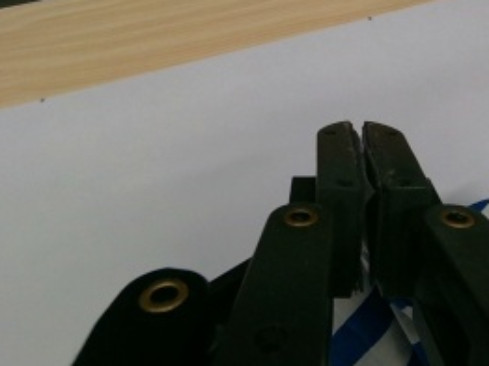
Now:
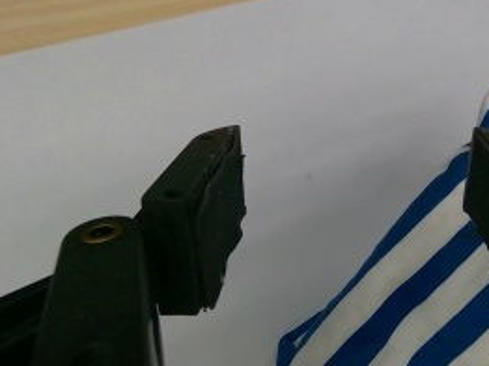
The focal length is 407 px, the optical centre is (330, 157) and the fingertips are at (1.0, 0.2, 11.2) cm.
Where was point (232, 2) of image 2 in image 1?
[251, 40]
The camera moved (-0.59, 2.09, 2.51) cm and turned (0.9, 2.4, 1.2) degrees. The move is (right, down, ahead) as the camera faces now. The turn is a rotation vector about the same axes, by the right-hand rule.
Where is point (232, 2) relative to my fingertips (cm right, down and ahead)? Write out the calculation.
Match in image 1: (251, 40)
Lens distortion: small
With the camera's turn undone = (251, 40) rotated by (-0.9, -2.4, -1.2) degrees = (231, 48)
Parallax in y = 48 − 2 = 46 px
Pixels from centre = 48 − 157 = -109 px
Depth = (focal length × move down − pixels from centre × move ahead) ÷ parallax = (407 × 2.09 − (-109) × 2.51) ÷ 46 = (850.63 − (-273.59)) ÷ 46 = 1124.22 ÷ 46 = 24.4 cm
Right of the camera = (x − centre x) × depth ÷ focal length = (232 − 330) × 24.4 ÷ 407 = -5.9 cm
Down from the camera = (y − centre y) × depth ÷ focal length = (2 − 157) × 24.4 ÷ 407 = -9.3 cm
From the fingertips = (right, down, depth) − fingertips = (-5.9, -9.3, 24.4) − (1.0, 0.2, 11.2) = (-6.9, -9.5, 13.2) cm
Is that point where the fingertips would close? no
